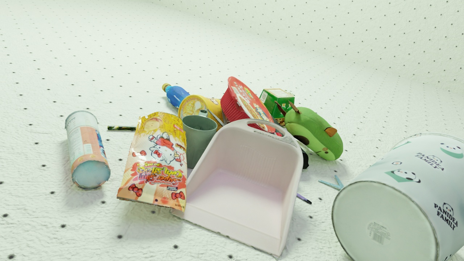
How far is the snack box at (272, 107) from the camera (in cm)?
112.1
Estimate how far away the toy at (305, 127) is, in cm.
93.4
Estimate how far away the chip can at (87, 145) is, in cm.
70.1
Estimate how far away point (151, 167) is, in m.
0.61
